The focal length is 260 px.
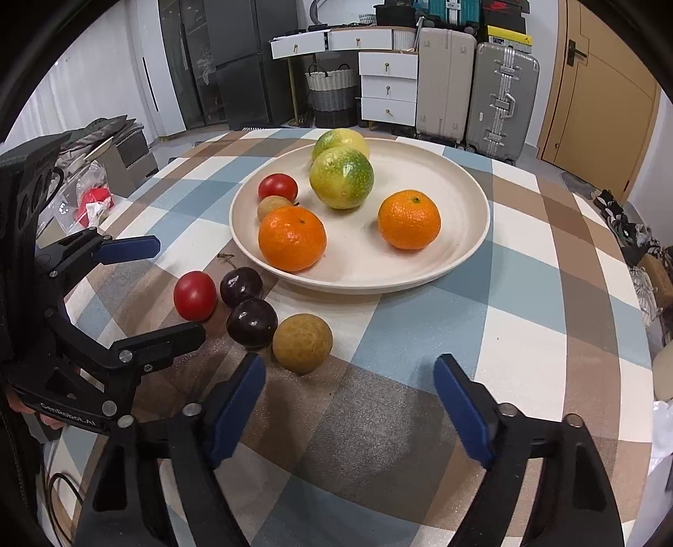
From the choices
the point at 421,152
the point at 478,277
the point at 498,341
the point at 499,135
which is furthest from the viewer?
the point at 499,135

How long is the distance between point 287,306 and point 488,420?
0.146m

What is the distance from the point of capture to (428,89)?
1.246m

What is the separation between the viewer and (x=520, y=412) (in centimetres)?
6.4

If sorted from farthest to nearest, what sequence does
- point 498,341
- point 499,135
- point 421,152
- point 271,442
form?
point 499,135 > point 421,152 > point 498,341 > point 271,442

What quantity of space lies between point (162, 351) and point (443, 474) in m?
0.151

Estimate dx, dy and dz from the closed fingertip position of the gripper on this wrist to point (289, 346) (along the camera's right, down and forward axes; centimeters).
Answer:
(-3.2, -0.7, 0.1)

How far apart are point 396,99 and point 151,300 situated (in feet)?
6.239

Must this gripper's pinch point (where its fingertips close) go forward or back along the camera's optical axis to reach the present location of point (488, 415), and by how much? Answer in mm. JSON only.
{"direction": "back", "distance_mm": 62}

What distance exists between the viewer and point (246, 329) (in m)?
0.143

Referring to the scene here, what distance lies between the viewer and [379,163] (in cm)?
27.4

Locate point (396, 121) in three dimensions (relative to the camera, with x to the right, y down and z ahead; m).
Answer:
(0.349, -1.236, 1.568)

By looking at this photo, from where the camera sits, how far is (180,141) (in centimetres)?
232.3

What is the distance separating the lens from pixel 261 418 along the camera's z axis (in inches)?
5.19

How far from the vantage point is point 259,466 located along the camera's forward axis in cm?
11.4

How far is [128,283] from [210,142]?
0.401 m

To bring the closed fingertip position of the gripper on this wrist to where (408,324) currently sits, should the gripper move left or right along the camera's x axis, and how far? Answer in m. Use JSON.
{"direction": "right", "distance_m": 0.038}

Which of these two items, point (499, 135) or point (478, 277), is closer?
point (478, 277)

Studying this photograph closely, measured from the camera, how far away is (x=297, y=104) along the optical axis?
1.833m

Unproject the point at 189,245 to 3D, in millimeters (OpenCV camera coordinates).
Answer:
(-165, -47, 227)

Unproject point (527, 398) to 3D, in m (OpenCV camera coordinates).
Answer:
(0.114, 0.069, 0.126)

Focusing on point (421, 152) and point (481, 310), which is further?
point (421, 152)

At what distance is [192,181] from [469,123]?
171.0cm

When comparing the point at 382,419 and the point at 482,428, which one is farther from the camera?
the point at 382,419

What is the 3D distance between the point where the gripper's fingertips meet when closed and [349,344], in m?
0.030

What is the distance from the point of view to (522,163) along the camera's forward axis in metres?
1.498

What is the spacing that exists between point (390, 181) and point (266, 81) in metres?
2.213
